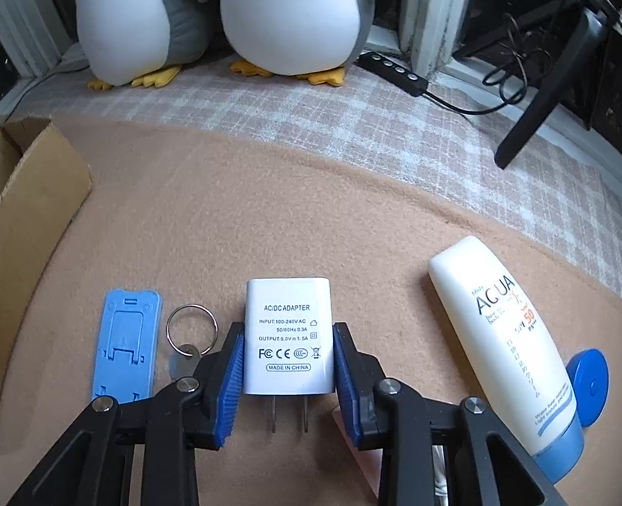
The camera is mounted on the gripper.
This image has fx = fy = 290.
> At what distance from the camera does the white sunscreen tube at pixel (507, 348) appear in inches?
4.0 in.
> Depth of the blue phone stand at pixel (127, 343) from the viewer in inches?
4.7 in.
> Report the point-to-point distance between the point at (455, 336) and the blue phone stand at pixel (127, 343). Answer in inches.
6.6 in.
